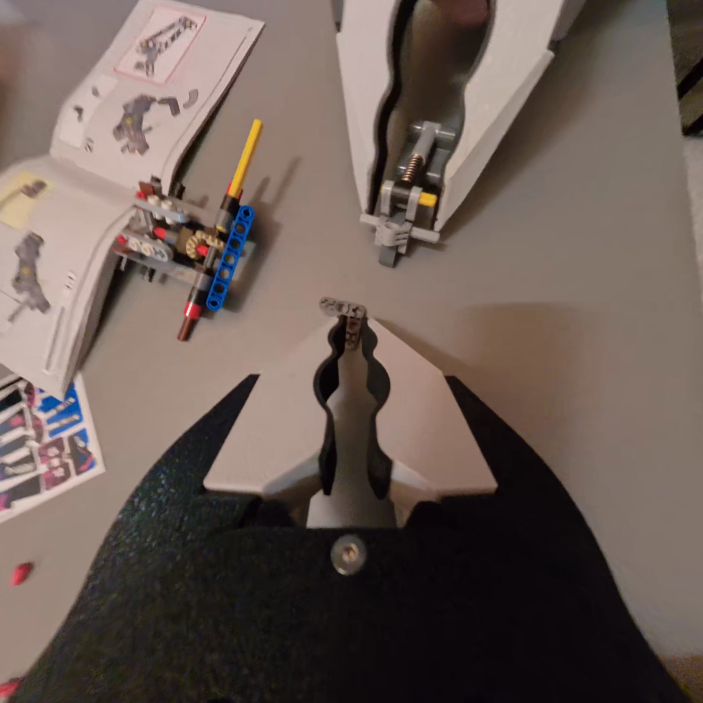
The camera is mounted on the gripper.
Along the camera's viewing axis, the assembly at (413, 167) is 13.1 cm out.
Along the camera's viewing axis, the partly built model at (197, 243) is 16.0 cm out.
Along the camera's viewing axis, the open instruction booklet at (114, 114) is 19.2 cm out.
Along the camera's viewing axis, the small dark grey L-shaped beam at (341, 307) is 15.5 cm out.
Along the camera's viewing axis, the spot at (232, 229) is 14.7 cm out.
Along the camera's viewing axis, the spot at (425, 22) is 17.5 cm out.
